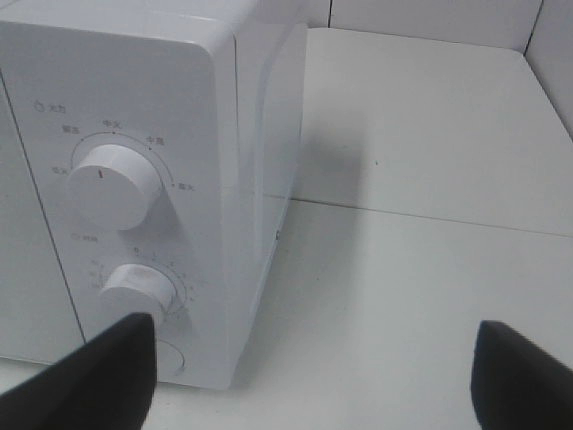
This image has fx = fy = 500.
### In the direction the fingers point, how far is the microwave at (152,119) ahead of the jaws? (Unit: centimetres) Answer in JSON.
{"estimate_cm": 12}

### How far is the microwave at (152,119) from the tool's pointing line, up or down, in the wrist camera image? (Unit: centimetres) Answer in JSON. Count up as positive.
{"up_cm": 4}

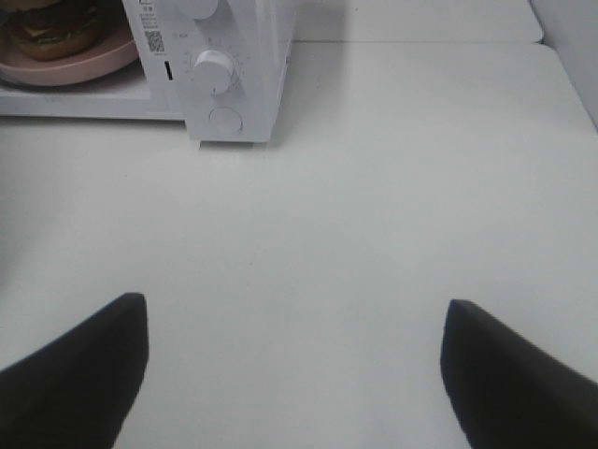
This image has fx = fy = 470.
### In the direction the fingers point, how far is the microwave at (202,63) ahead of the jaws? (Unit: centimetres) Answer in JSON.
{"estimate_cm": 35}

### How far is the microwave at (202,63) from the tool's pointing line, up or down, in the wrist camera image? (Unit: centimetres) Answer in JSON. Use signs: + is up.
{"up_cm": 4}

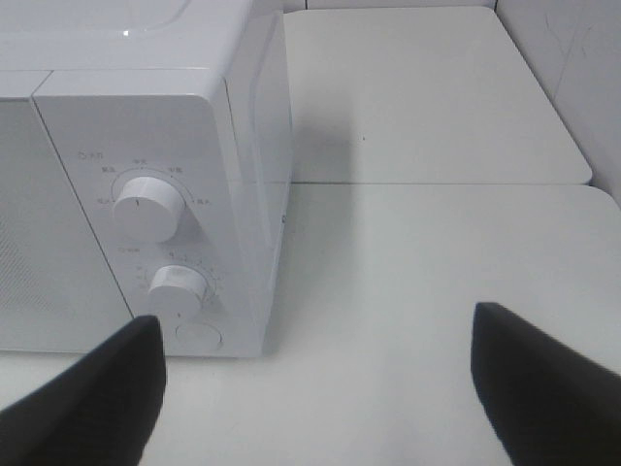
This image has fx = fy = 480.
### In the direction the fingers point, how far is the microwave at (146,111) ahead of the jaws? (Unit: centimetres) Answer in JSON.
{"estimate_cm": 15}

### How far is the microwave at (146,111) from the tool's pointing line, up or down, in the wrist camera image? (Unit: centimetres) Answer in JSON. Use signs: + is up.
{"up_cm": 3}

